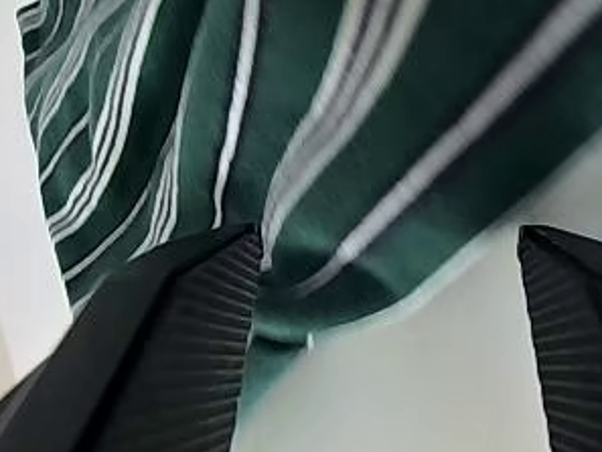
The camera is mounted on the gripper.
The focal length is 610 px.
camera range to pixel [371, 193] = 103 mm
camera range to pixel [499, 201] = 89 mm
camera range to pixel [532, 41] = 80 mm
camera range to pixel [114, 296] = 73 mm
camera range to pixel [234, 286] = 89 mm
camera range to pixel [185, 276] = 76 mm
